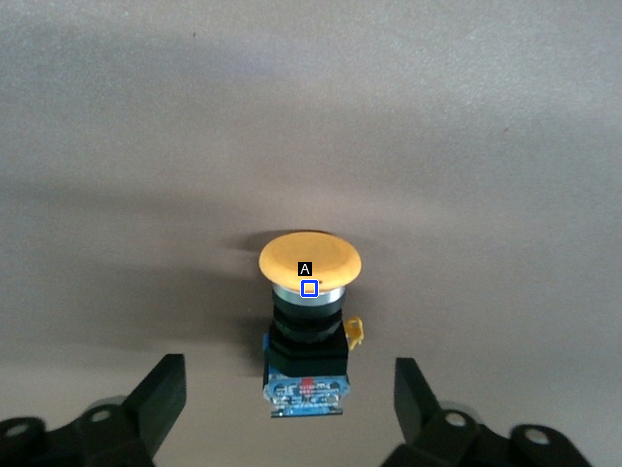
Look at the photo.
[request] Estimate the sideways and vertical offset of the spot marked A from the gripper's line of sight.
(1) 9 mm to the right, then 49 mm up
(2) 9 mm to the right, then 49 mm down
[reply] (1)
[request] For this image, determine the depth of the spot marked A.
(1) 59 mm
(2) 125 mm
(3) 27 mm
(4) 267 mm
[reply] (2)
